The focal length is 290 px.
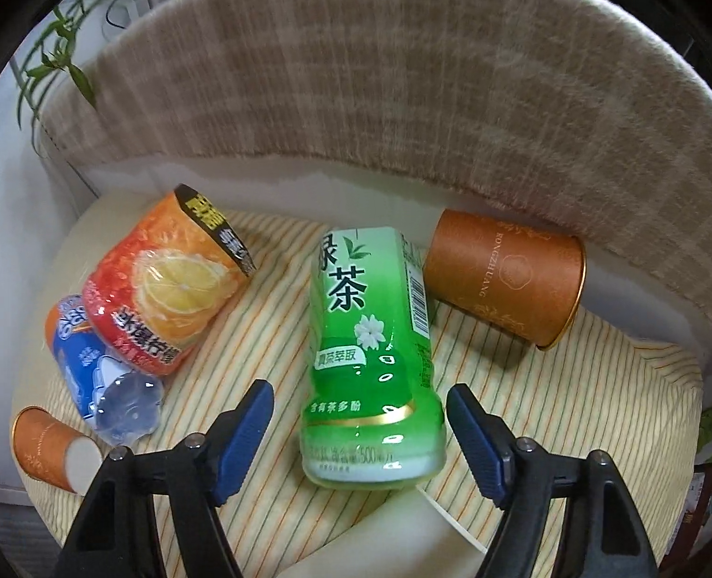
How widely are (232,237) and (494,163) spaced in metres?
0.144

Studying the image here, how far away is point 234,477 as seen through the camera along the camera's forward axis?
0.217 feet

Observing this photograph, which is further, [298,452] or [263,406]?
[298,452]

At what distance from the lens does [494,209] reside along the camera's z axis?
148 mm

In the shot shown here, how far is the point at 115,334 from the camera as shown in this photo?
0.349 ft

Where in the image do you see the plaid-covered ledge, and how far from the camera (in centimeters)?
(402, 100), 11.2 centimeters

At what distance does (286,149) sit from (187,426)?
0.632 ft

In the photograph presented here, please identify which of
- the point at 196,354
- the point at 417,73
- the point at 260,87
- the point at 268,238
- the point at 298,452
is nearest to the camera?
the point at 417,73

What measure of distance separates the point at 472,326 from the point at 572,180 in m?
0.110

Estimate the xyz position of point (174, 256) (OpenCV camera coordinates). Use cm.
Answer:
(-9.4, -1.8, 12.7)

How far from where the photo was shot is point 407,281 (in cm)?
13.3

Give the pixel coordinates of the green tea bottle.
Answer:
(369,352)

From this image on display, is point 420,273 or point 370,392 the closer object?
point 370,392

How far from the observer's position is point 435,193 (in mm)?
159

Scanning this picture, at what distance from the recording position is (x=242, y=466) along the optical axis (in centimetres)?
7.3

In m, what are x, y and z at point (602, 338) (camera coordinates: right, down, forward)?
(0.188, 0.034, 0.156)

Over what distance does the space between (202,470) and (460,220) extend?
15.8 centimetres

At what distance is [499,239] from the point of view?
0.135 meters

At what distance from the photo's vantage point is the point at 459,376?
16.0 cm
